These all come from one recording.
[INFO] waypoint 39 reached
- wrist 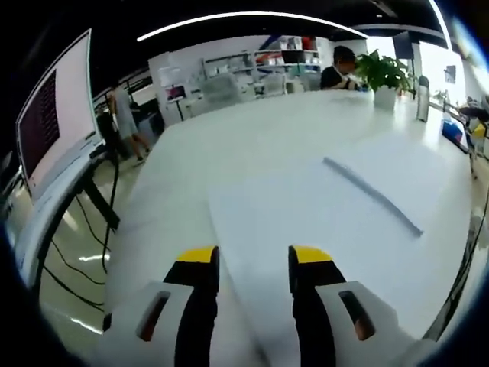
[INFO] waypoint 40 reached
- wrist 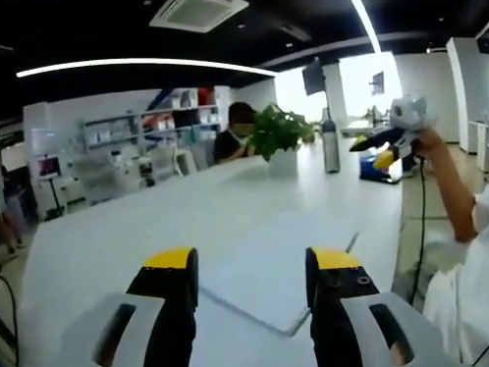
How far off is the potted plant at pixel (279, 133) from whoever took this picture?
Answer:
~3.0 ft.
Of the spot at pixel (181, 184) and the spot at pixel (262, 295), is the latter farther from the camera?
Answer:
No.
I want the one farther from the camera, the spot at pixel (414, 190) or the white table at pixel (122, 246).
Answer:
The spot at pixel (414, 190).
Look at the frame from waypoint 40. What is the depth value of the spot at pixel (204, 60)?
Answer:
~14.2 ft.
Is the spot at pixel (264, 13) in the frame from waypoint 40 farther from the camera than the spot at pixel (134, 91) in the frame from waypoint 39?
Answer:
No.
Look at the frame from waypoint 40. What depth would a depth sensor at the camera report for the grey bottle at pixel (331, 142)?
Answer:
~2.8 ft.
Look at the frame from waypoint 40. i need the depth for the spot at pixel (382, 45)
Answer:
~11.7 ft.
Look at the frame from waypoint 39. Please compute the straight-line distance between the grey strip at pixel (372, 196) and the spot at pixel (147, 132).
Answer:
~14.5 ft.
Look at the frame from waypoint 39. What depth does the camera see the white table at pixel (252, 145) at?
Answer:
~1.3 ft.
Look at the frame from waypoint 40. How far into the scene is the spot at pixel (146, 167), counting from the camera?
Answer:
~9.6 ft.
